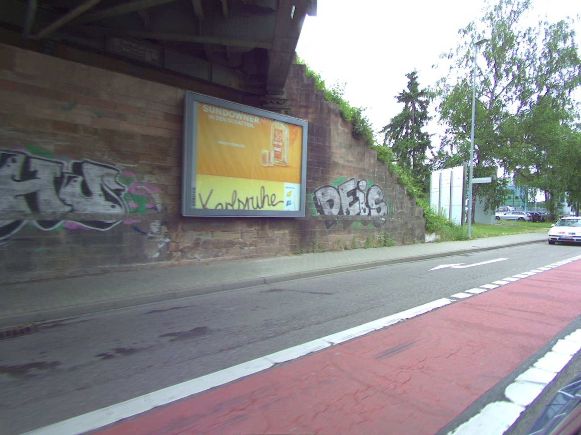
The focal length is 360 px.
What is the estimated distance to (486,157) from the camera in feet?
107

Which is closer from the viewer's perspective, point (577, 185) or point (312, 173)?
point (312, 173)

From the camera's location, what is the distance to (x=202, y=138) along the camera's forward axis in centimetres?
852

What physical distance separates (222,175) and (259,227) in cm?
188

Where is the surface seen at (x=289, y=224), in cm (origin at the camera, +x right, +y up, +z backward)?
(-5, -20, -1078)

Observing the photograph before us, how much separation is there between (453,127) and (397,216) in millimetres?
25481

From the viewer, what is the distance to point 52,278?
6687 millimetres

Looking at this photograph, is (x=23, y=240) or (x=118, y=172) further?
(x=118, y=172)

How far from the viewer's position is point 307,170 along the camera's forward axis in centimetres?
1131

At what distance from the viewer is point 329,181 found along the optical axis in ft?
39.7

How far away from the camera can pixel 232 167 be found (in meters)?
9.12

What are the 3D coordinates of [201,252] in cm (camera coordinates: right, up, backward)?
(-220, -84, -885)

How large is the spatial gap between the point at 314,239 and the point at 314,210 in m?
0.90

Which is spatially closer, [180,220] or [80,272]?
[80,272]

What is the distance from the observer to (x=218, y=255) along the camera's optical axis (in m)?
9.16

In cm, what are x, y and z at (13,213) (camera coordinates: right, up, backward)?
(-499, 7, -634)

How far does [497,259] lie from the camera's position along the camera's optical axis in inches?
471

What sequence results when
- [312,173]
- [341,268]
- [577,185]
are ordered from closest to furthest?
[341,268] < [312,173] < [577,185]

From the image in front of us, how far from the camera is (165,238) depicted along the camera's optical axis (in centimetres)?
819

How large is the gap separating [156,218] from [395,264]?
6.64 metres

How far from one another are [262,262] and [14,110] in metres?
5.93

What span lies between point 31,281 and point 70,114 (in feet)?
10.3

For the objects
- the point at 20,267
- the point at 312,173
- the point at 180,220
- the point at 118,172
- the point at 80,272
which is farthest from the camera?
the point at 312,173
